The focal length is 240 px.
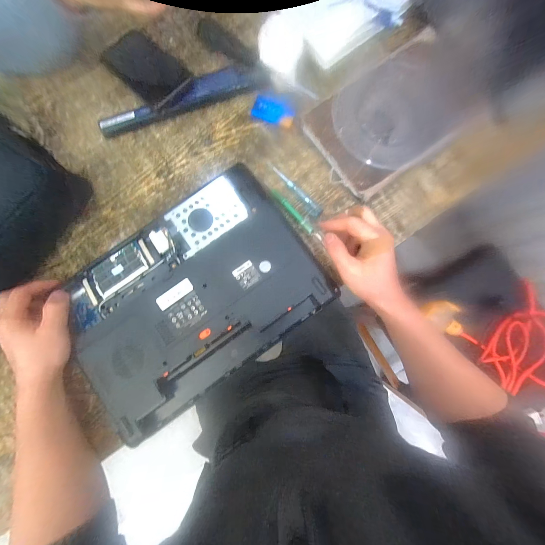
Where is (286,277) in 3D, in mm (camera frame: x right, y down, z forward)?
(18, 7, 310)

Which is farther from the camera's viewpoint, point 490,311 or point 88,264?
point 490,311

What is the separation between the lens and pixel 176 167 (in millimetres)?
368

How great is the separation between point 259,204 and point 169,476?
0.515m

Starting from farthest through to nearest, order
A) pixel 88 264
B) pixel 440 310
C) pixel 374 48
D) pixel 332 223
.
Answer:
pixel 440 310 → pixel 374 48 → pixel 88 264 → pixel 332 223

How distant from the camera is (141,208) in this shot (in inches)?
14.19

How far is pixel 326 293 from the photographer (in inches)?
12.11

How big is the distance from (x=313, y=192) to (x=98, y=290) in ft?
1.092

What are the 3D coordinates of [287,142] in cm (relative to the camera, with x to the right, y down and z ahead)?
(2.3, -20.2, 36.6)

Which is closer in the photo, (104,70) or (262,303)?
(262,303)

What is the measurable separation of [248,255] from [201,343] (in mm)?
130

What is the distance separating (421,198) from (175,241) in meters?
0.363

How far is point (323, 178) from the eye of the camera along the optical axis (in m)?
0.359

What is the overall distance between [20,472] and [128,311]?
0.649 ft

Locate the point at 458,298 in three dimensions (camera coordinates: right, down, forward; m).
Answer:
(0.480, 0.066, 0.607)

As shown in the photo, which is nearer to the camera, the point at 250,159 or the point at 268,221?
the point at 268,221

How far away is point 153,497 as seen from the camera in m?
0.411

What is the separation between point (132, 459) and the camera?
40.3 centimetres

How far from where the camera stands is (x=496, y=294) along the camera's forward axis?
578 millimetres

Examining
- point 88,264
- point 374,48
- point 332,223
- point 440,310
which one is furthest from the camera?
point 440,310

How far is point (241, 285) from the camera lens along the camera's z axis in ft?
1.012

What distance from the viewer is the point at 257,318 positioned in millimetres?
308

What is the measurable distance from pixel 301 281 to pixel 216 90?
33.3 centimetres
